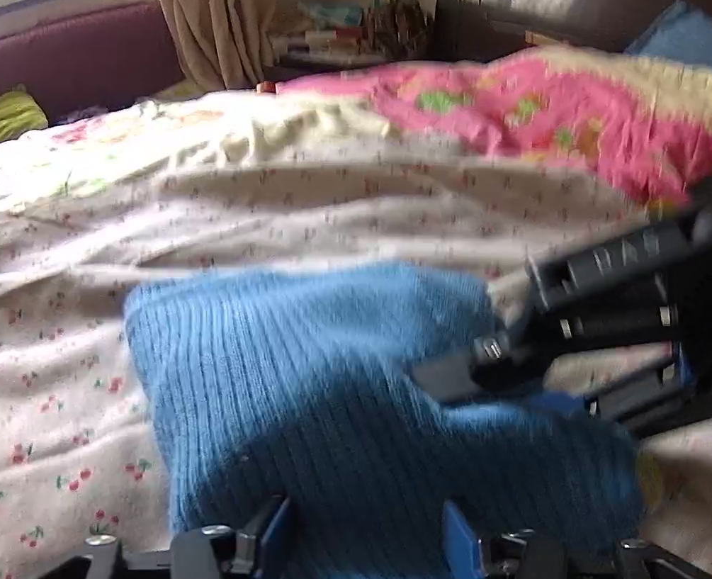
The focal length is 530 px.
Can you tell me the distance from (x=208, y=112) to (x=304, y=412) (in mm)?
852

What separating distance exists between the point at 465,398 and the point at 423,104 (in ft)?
2.458

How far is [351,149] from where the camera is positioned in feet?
2.053

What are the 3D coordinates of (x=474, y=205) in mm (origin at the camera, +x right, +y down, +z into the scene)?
(110, -82, 489)

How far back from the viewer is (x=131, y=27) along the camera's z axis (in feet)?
5.695

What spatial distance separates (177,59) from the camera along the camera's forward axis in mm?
1861

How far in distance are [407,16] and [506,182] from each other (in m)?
1.114

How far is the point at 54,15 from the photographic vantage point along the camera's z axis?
1672mm

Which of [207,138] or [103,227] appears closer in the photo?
[103,227]

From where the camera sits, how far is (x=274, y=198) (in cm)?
49.9

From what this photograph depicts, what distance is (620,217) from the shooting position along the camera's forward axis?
1.568ft

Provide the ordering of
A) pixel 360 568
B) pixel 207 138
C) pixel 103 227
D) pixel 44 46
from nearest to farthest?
pixel 360 568 < pixel 103 227 < pixel 207 138 < pixel 44 46

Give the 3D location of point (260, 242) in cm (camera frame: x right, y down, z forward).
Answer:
(-7.6, -3.9, 42.1)

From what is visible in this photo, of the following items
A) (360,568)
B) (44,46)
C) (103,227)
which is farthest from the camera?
(44,46)

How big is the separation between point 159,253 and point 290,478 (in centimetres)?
30.5

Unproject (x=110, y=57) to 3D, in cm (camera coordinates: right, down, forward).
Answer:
(-92.8, -92.8, 173.9)

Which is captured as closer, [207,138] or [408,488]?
[408,488]

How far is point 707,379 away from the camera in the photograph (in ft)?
0.505

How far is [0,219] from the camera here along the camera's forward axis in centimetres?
46.7

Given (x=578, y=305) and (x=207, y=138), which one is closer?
(x=578, y=305)

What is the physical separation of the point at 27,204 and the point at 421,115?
0.564 meters

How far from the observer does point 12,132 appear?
4.808ft

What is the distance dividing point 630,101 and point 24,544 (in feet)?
2.480
